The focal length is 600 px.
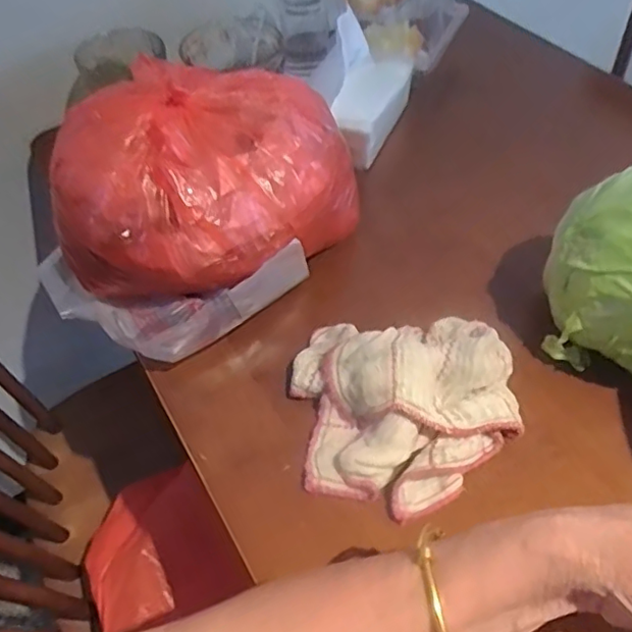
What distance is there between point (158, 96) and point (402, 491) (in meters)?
0.309

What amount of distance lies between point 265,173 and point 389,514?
24.3 centimetres

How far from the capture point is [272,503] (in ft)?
1.281

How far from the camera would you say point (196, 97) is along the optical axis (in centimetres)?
41.7

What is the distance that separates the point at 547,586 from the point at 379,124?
43.2cm

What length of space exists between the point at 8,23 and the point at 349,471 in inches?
13.82

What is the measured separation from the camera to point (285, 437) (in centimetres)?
41.4

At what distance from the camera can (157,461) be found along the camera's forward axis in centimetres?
78.4

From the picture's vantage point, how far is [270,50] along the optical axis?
1.988ft

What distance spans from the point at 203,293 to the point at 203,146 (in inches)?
4.24

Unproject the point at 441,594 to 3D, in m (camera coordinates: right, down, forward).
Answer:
(0.053, 0.118, 0.256)

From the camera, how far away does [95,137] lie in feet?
1.361

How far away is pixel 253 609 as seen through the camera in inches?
11.30

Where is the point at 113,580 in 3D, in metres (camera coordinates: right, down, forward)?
(-0.191, 0.249, 0.568)

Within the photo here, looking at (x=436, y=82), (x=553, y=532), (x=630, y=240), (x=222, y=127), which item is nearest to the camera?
(x=553, y=532)

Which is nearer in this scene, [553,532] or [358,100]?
[553,532]

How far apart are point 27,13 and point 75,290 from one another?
0.233 meters

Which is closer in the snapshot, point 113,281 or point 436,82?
point 113,281

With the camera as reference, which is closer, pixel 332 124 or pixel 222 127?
pixel 222 127

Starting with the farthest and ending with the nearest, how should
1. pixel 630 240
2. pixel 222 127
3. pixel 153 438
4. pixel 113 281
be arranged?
pixel 153 438 > pixel 113 281 > pixel 222 127 > pixel 630 240

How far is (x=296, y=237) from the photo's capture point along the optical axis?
44.9 cm

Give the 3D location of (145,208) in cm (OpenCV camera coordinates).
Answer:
(-11.7, -7.4, 41.4)

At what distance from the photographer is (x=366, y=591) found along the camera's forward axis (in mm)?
268
